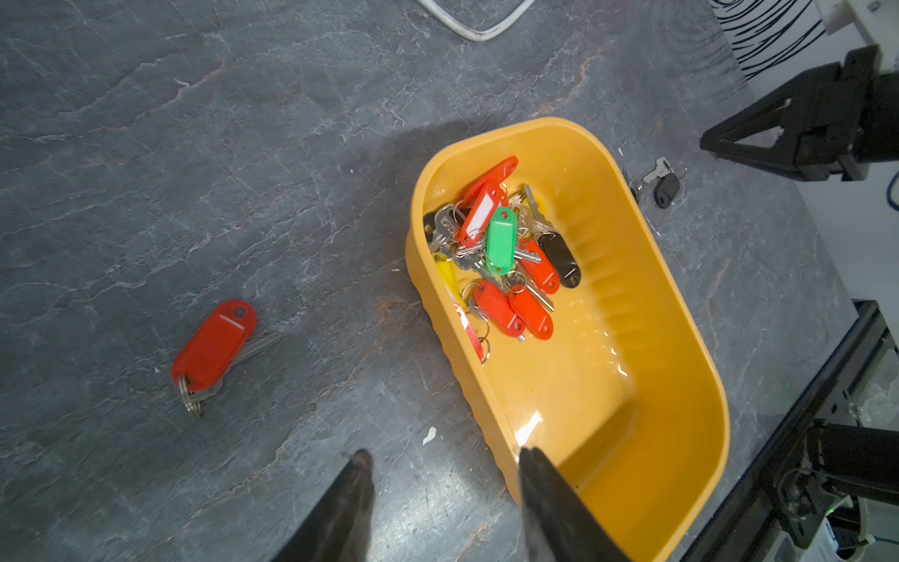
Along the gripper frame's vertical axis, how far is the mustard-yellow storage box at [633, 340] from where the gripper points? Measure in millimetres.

65 millimetres down.

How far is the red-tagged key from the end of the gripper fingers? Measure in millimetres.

~146 millimetres.

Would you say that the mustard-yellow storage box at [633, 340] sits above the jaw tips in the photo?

Yes.

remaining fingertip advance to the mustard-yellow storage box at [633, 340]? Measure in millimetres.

~146 millimetres.

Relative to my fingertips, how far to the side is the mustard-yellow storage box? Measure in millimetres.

151 millimetres to the right.

